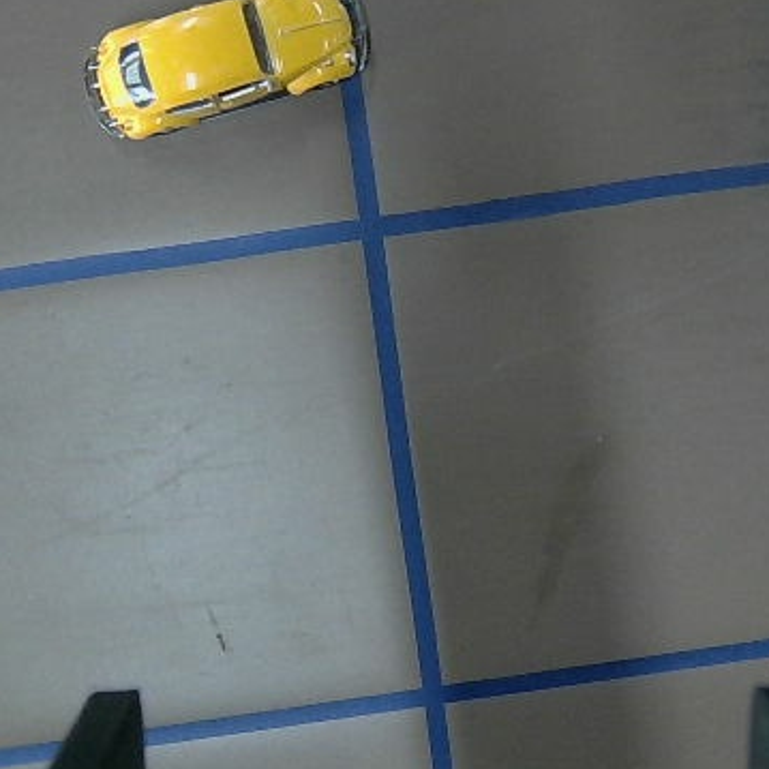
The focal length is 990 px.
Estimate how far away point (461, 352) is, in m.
0.483
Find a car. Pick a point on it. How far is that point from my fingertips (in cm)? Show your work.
Where the fingertips would meet: at (452, 706), depth ≈ 16.0 cm
Car: at (168, 73), depth ≈ 41.9 cm
Ahead = object depth − fingertip depth = 41.9 − 16.0 = 25.9 cm
Right of the fingertips ≈ -10.1 cm
Down from the fingertips ≈ -17.4 cm
Distance = √(ahead² + right² + down²) = √(25.9² + (-10.1)² + (-17.4)²) = 32.8 cm
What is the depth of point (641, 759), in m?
0.520
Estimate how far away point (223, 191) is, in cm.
46.9
